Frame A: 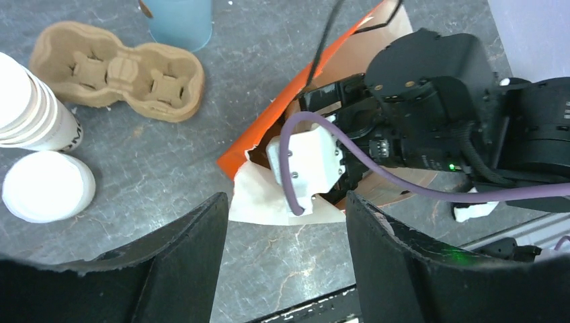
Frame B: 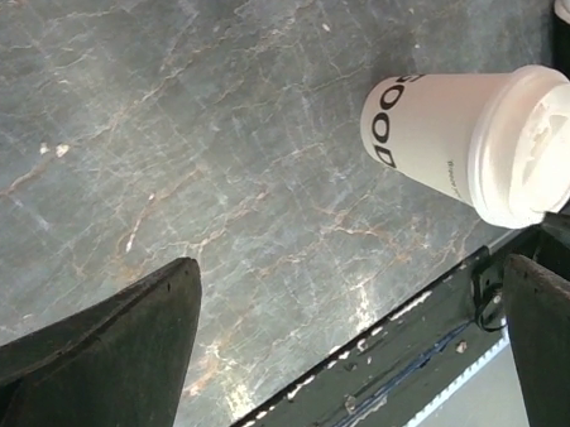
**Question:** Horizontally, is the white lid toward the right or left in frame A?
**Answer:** left

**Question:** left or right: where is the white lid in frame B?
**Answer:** right

